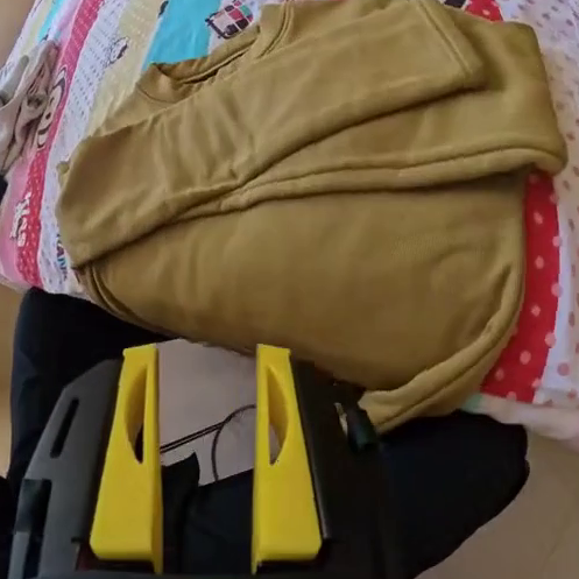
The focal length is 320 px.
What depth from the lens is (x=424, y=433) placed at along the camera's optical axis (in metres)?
0.23

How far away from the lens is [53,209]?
0.43m

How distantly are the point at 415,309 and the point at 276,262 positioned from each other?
0.354 feet

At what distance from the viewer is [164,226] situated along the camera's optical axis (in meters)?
0.32

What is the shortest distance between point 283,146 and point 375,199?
3.41 inches

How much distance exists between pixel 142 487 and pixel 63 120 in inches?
26.30

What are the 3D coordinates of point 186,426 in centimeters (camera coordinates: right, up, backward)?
(-34.9, -47.7, -102.9)

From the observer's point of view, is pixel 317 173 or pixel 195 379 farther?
pixel 195 379

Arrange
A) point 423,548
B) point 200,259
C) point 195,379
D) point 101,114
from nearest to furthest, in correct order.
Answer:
point 423,548 → point 200,259 → point 101,114 → point 195,379

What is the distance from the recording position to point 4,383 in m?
1.27

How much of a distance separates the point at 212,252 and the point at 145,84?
259 millimetres

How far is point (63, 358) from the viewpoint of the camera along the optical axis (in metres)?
0.45

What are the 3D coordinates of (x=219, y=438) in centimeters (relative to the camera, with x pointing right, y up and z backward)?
(-21.4, -47.6, -95.8)

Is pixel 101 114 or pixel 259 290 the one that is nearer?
pixel 259 290

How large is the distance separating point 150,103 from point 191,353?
89.1 centimetres

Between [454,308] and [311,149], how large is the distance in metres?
0.15

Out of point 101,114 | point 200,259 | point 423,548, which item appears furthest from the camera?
point 101,114

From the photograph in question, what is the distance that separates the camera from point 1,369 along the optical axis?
1260mm

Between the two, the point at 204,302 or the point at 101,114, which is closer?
the point at 204,302

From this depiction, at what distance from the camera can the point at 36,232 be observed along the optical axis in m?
0.44

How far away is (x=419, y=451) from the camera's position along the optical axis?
22.8 centimetres

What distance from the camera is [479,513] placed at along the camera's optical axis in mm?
203

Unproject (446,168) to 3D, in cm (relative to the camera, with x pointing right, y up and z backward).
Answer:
(10.6, 8.2, -20.5)
